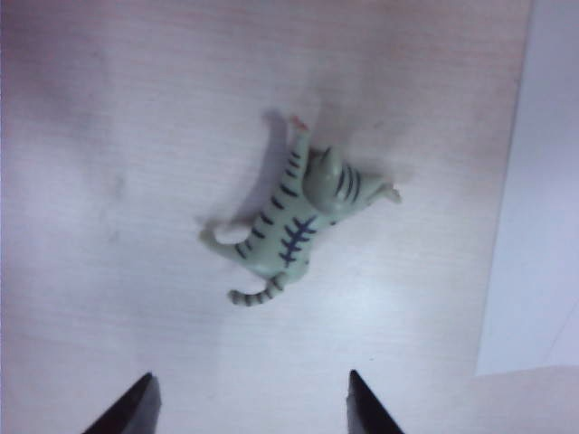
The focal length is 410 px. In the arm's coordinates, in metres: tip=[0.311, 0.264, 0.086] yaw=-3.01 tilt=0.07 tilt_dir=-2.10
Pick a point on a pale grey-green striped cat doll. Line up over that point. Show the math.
Pale grey-green striped cat doll: pixel (320, 190)
Spot straight below the gripper: (263, 283)
Offset right in the image ≈ 0.017 m
Offset up in the image ≈ 0.030 m
Image right, in the arm's axes = (cos(yaw), sin(yaw)) = (cos(-3.01), sin(-3.01)) = (-0.991, -0.131)
Image up, in the arm's axes = (-sin(yaw), cos(yaw)) = (0.131, -0.991)
Move = offset right * image right + offset up * image up = 0.017 * (-0.991, -0.131) + 0.030 * (0.131, -0.991) = (-0.013, -0.032) m
Target = tip + move = (0.311, 0.264) + (-0.013, -0.032) = (0.298, 0.232) m
Length of the move = sqrt((-0.013)^2 + (-0.032)^2) = 0.035 m
Lined up to begin with (within 0.02 m)? 0.035 >= 0.02, so no
